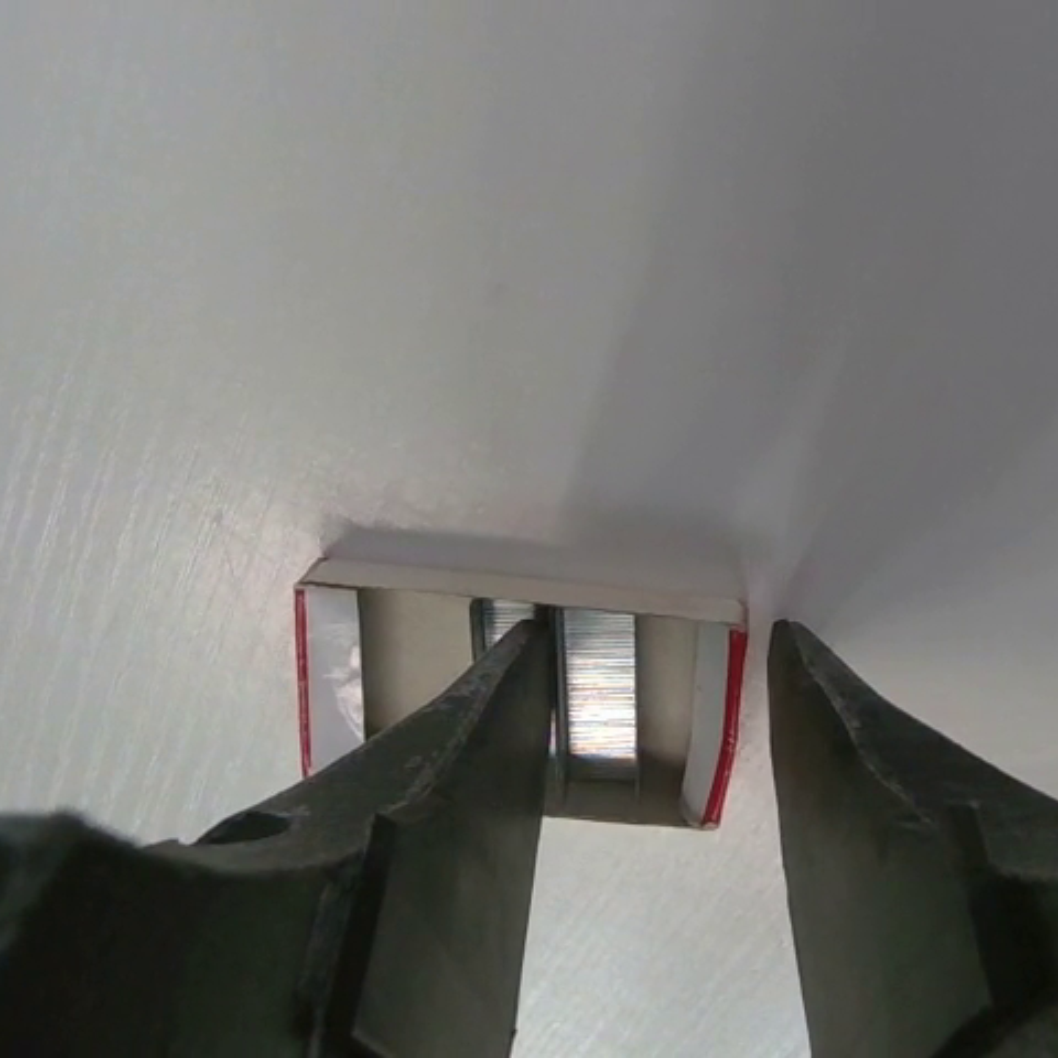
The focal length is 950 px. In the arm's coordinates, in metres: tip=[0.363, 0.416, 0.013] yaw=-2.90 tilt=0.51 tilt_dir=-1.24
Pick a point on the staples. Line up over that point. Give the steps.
Staples: pixel (602, 686)
Spot straight below the gripper: (658, 637)
Gap right in the picture ≈ -0.008 m
Gap up in the picture ≈ -0.009 m
Picture right, in the arm's axes = (cos(yaw), sin(yaw)) = (cos(-2.90), sin(-2.90)) = (-0.971, -0.239)
Picture up, in the arm's axes = (-sin(yaw), cos(yaw)) = (0.239, -0.971)
Move = gap right × picture right + gap up × picture up = -0.008 × (-0.971, -0.239) + (-0.009) × (0.239, -0.971) = (0.006, 0.011) m
Target = tip + move = (0.363, 0.416) + (0.006, 0.011) = (0.369, 0.427) m
Length of the move = √(0.006² + 0.011²) = 0.013 m
Lined up already (within 0.02 m)? 0.013 < 0.02, so yes
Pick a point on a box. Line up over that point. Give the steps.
Box: pixel (331, 664)
Spot straight below the gripper: (658, 637)
Gap right in the picture ≈ -0.051 m
Gap up in the picture ≈ -0.004 m
Picture right, in the arm's axes = (cos(yaw), sin(yaw)) = (cos(-2.90), sin(-2.90)) = (-0.971, -0.239)
Picture up, in the arm's axes = (-sin(yaw), cos(yaw)) = (0.239, -0.971)
Move = gap right × picture right + gap up × picture up = -0.051 × (-0.971, -0.239) + (-0.004) × (0.239, -0.971) = (0.049, 0.016) m
Target = tip + move = (0.363, 0.416) + (0.049, 0.016) = (0.412, 0.432) m
Length of the move = √(0.049² + 0.016²) = 0.052 m
Lined up already (within 0.02 m)? 0.052 ≥ 0.02, so no
